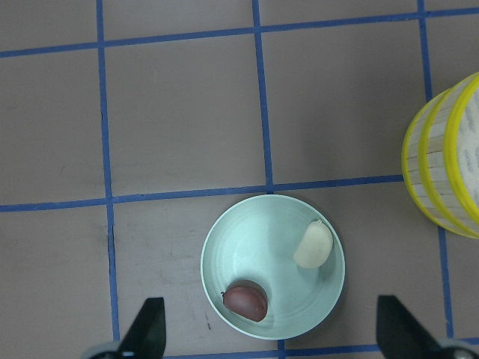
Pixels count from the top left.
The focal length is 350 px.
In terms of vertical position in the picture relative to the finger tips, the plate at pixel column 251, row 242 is further up.
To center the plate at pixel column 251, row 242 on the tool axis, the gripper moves 0.2 cm to the right and 7.0 cm down.
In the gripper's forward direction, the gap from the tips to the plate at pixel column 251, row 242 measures 34.2 cm.
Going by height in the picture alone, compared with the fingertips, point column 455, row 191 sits higher.
